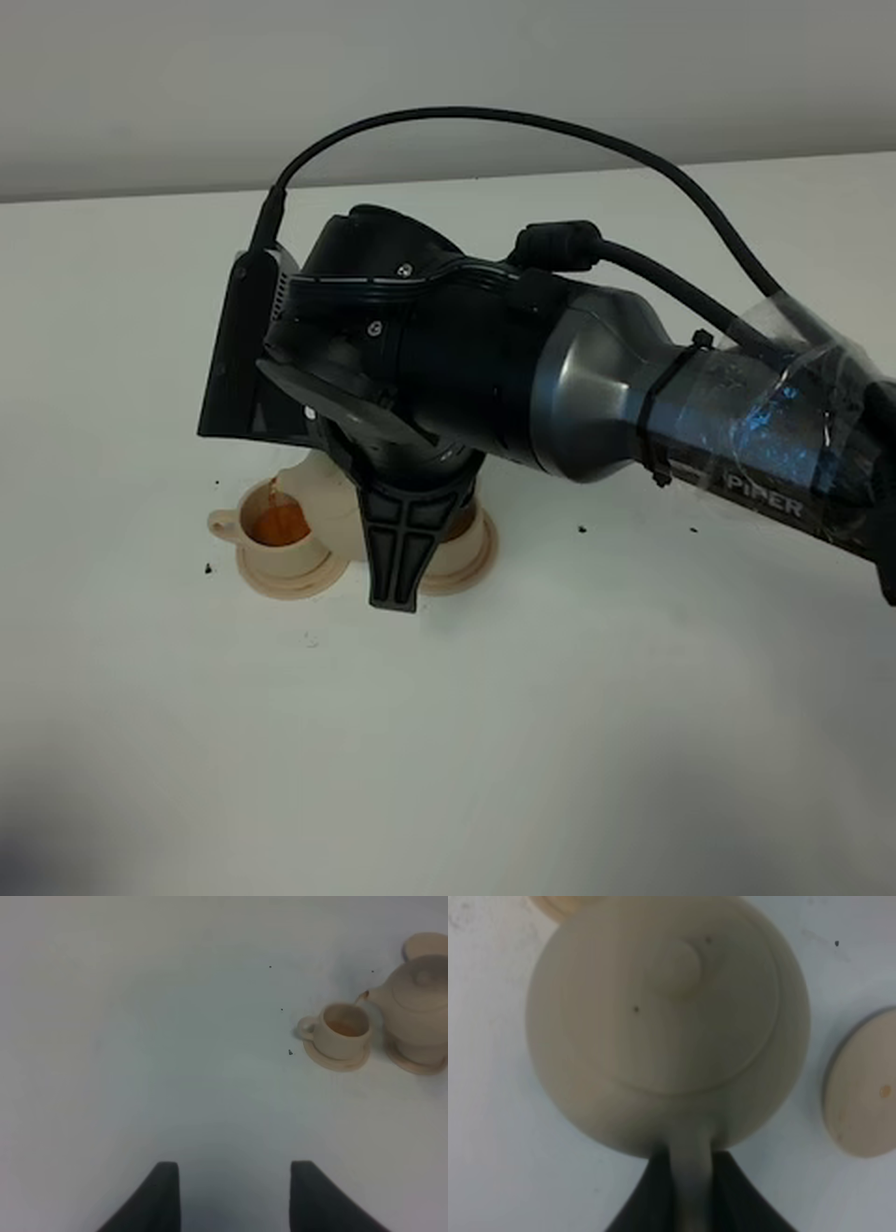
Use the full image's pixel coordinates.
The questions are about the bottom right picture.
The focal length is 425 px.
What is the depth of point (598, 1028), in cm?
21.5
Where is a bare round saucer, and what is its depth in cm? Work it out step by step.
Pixel: (865, 1086)
Opposite edges: (858, 1023), (858, 1156)
Size in pixels = 1156 - 1023 = 133 px
True size ~ 9.9 cm
Distance = focal length * true size / size in pixels = 425 * 9.9 / 133 = 31.6 cm
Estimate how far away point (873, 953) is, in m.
0.287
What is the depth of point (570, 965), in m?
0.214
